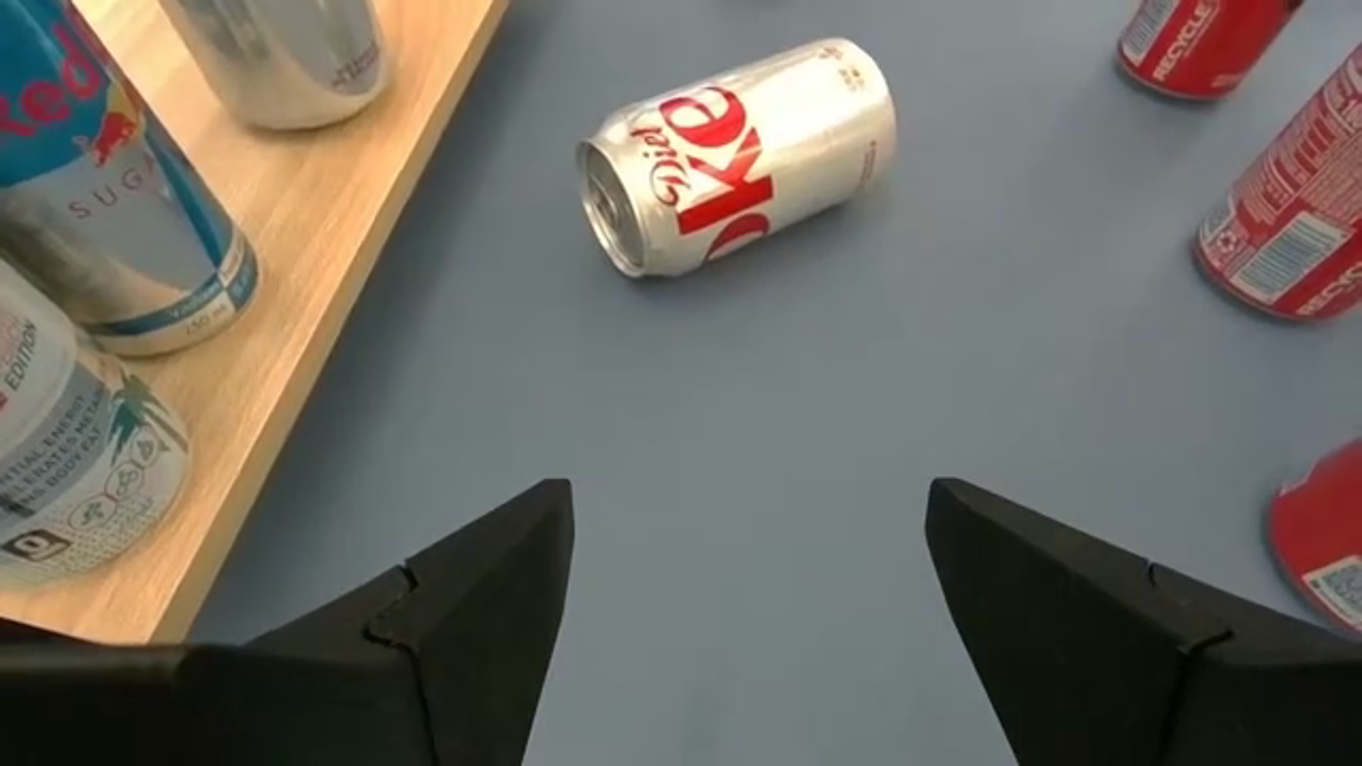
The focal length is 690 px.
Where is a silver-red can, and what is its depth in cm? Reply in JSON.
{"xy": [754, 147], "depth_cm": 24.1}
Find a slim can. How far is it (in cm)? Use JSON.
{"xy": [120, 232], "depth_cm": 16.3}
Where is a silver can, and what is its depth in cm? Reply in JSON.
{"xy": [290, 60], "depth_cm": 22.6}
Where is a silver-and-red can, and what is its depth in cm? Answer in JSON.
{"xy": [1194, 41], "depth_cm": 33.7}
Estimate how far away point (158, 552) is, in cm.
16.7
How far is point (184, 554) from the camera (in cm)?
16.7
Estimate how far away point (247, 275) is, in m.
0.206
